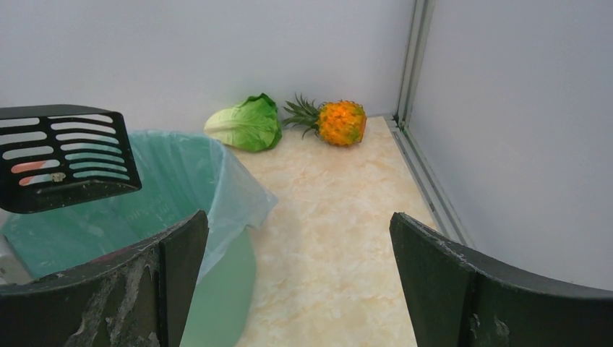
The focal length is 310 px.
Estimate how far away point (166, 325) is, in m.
0.103
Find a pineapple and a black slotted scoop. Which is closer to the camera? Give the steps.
Pineapple: at (337, 119), depth: about 66.6 cm
Black slotted scoop: at (66, 158), depth: about 28.5 cm
Compare the depths: 28.5 < 66.6
Closer: black slotted scoop
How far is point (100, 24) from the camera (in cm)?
58.4
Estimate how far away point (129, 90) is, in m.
0.683
